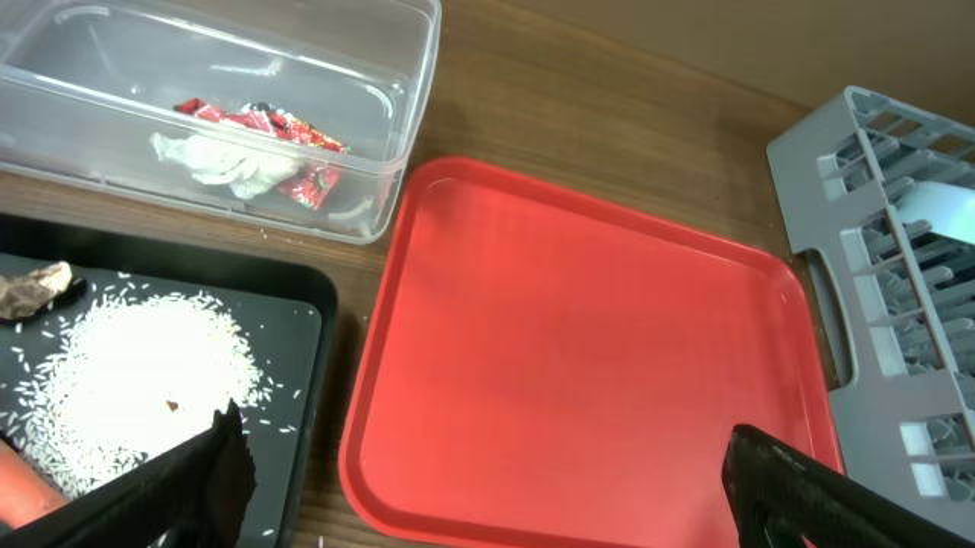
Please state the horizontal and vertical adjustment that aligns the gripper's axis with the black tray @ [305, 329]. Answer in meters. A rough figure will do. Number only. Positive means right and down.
(-0.13, 0.11)

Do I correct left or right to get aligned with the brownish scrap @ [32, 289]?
left

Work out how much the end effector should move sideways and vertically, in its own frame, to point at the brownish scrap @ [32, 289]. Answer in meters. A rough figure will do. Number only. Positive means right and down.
(-0.27, 0.07)

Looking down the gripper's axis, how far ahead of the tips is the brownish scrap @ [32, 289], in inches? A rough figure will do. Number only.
7

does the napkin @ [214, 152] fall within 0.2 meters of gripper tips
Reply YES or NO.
NO

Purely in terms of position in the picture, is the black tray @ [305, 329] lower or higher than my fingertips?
higher

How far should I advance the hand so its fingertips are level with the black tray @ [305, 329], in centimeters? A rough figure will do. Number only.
22

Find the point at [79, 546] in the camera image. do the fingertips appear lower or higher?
higher

